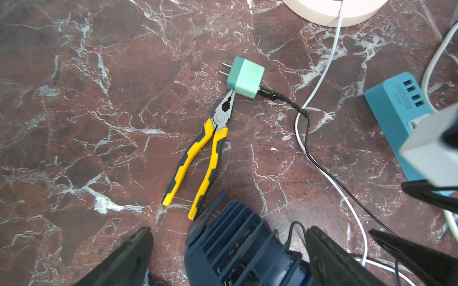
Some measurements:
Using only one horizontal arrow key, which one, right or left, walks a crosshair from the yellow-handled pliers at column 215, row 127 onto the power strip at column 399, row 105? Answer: Right
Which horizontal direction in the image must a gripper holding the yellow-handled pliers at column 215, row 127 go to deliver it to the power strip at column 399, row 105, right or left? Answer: Right
